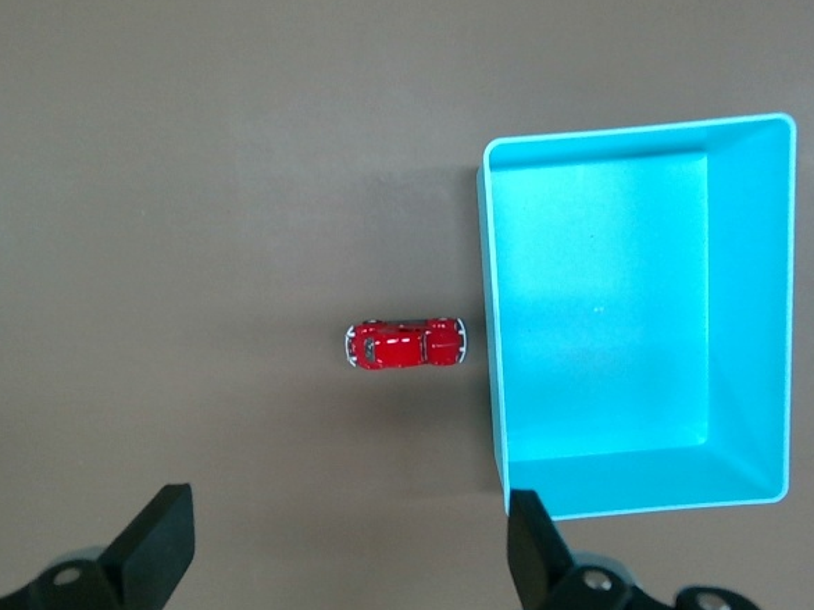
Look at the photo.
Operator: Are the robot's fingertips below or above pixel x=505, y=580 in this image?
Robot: above
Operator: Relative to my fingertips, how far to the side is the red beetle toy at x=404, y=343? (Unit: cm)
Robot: right: 2.6 centimeters
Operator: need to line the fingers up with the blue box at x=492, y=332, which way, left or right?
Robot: right
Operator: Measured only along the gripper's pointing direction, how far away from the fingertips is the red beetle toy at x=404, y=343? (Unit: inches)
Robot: approx. 12.7 inches
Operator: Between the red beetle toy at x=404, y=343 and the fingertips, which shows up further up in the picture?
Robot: the red beetle toy at x=404, y=343
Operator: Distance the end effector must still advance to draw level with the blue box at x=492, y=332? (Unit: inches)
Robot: approx. 12.4 inches
